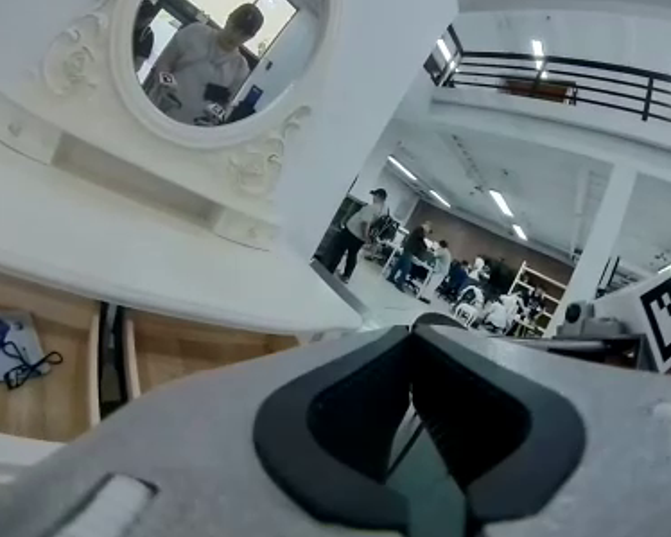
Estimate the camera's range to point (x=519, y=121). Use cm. It's about 206.0 cm away.
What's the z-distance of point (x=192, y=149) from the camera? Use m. Roughly 0.638 m from the viewpoint.
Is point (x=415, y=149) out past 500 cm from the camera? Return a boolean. false
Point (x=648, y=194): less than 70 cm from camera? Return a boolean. false
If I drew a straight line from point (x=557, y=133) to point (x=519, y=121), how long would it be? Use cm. My estimate is 44.9 cm.
